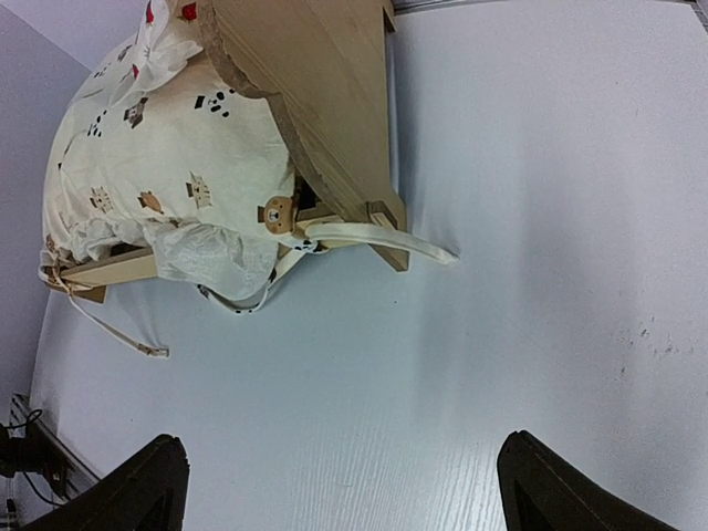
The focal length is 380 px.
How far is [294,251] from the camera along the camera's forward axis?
0.296m

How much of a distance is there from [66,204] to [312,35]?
352 mm

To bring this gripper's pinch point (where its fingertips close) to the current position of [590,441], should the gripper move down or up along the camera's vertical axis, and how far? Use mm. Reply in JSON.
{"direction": "down", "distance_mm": 77}

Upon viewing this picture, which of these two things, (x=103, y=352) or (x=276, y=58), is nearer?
(x=276, y=58)

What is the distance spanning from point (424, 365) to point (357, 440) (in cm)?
8.4

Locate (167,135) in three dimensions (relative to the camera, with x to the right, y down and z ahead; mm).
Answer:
(-141, -103, 265)

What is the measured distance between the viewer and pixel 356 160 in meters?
0.243

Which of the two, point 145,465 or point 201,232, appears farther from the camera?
point 201,232

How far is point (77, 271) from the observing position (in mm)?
398

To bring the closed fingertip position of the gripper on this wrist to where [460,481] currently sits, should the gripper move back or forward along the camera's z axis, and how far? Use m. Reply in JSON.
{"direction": "forward", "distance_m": 0.157}

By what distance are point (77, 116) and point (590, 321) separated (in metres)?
0.555

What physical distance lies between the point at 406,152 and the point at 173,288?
0.326m

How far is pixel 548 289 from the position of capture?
0.269 meters

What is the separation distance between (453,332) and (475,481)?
0.121 m

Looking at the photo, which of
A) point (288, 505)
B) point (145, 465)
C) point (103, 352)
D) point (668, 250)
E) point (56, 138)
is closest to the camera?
point (145, 465)

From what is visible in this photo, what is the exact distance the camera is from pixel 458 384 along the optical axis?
0.277 metres

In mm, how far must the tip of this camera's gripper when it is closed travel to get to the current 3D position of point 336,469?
234

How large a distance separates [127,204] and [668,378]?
482 mm

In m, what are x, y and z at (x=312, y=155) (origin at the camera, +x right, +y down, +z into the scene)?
(-0.018, -0.058, 0.193)

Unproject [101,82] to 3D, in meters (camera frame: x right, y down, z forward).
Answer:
(-0.326, -0.244, 0.392)

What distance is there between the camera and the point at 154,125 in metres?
0.268

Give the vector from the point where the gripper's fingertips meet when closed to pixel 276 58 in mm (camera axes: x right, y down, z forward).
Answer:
(-33, -152, 68)

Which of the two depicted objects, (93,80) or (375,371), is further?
(93,80)

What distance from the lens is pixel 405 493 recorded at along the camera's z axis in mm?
264

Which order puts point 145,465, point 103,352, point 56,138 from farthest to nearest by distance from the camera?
point 103,352, point 56,138, point 145,465

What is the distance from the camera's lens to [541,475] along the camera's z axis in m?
0.073

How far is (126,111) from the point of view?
27.9 cm
